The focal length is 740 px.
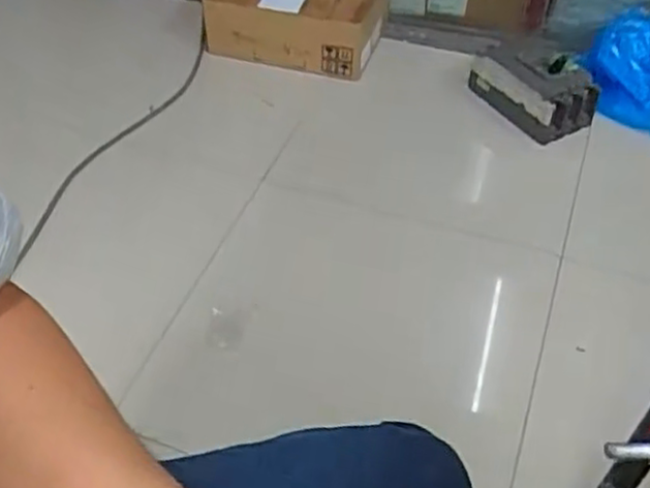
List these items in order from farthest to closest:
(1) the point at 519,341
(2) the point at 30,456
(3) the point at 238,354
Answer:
(3) the point at 238,354
(1) the point at 519,341
(2) the point at 30,456

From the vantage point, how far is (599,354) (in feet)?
4.30

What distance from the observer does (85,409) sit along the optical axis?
35.1cm

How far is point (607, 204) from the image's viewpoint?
56.50 inches

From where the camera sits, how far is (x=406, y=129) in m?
1.64

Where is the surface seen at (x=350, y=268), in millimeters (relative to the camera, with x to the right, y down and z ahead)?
(51, 49, 1495)

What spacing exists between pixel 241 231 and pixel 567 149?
2.294ft

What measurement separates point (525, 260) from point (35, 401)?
1.17 meters

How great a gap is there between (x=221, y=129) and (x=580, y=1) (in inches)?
32.78

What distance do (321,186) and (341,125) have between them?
25.1 centimetres

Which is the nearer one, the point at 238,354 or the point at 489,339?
the point at 489,339

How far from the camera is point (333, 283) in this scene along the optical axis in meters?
1.52

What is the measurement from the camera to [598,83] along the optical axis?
151.9cm

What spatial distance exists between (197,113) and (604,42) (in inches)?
35.60

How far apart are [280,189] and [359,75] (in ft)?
1.10

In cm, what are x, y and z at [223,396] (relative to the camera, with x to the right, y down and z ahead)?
(-22.6, 33.7, 163.0)

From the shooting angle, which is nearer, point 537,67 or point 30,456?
point 30,456

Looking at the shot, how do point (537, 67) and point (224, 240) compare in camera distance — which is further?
point (224, 240)

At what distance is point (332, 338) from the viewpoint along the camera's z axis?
1547 millimetres

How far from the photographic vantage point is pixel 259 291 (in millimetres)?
1604

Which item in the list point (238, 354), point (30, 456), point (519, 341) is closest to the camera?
point (30, 456)

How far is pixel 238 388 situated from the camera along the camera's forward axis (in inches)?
64.00

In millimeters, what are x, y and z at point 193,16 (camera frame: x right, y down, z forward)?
(-346, -599, 1933)
